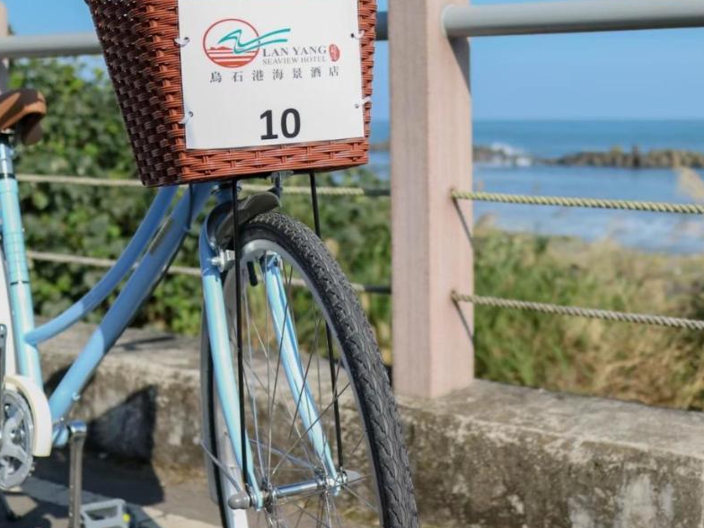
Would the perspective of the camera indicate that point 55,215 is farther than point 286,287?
Yes

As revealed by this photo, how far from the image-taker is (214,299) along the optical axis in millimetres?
2651

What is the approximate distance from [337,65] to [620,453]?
1.42 metres

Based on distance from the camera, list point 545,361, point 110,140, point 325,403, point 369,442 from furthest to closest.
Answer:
point 110,140 → point 545,361 → point 325,403 → point 369,442

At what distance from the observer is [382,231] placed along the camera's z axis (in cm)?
803

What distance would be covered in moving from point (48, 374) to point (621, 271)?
17.8 feet

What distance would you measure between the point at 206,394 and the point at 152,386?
1365 millimetres

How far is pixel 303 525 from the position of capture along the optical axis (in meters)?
3.68

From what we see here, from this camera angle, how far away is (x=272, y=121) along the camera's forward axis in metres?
2.37

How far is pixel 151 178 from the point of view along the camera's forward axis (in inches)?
97.1

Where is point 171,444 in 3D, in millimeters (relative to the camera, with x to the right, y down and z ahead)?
(-631, 631, 4180)

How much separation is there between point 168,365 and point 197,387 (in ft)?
0.63

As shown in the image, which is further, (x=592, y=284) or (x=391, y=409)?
(x=592, y=284)

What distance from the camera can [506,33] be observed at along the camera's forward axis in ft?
11.2

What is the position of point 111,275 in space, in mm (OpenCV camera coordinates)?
(-626, 29, 3092)

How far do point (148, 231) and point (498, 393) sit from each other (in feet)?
4.53

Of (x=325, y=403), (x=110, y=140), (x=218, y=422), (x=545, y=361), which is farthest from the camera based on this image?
(x=110, y=140)

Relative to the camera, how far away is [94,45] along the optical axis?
13.6ft

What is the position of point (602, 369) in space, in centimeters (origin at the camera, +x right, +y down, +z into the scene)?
(124, 52, 582)

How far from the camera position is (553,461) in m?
3.29

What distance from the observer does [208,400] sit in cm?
290

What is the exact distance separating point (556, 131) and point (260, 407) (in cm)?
6720

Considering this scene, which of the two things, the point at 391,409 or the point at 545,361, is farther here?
the point at 545,361
